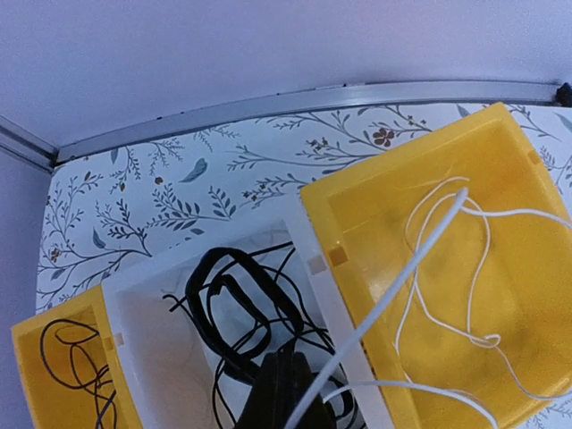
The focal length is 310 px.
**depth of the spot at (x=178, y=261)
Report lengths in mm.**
Approx. 140 mm

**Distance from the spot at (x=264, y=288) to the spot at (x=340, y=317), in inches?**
Approx. 1.7 in

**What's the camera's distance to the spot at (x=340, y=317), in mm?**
Approx. 117 mm

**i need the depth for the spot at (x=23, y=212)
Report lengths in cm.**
Approx. 30.3 cm

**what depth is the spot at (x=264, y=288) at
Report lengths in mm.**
Approx. 147 mm

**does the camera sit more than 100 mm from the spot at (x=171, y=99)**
Yes

